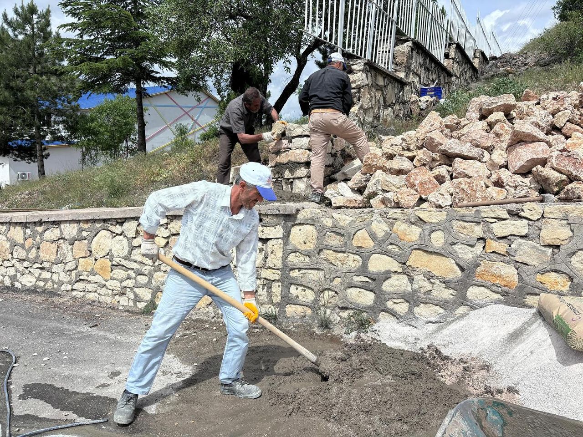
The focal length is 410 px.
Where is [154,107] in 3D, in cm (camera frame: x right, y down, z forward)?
(-800, -646, 2384)

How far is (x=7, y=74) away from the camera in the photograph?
1722cm

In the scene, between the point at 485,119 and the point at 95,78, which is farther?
the point at 95,78

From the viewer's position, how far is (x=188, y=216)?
2.96 metres

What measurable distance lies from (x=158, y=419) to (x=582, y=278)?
3369 millimetres

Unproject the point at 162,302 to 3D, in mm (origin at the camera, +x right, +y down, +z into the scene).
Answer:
(-938, 614, 2975)

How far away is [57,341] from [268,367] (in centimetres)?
261

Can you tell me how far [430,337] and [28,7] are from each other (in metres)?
22.1

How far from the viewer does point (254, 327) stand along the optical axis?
14.9ft

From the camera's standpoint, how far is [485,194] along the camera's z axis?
12.3 feet

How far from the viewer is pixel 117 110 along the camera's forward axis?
17.2m

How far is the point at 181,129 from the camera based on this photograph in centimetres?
1540

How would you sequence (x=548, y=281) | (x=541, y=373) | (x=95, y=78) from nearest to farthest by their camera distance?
1. (x=541, y=373)
2. (x=548, y=281)
3. (x=95, y=78)

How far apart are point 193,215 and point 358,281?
1.91 metres

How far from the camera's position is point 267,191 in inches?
110

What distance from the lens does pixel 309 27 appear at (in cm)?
642

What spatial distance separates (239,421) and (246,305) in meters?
0.79

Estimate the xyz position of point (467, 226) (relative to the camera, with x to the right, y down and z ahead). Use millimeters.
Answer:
(1546, 66, 3605)

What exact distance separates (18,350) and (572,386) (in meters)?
5.02

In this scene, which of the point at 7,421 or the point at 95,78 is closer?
the point at 7,421

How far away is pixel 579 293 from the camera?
10.5 feet

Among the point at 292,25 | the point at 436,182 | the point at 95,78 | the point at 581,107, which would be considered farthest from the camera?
the point at 95,78
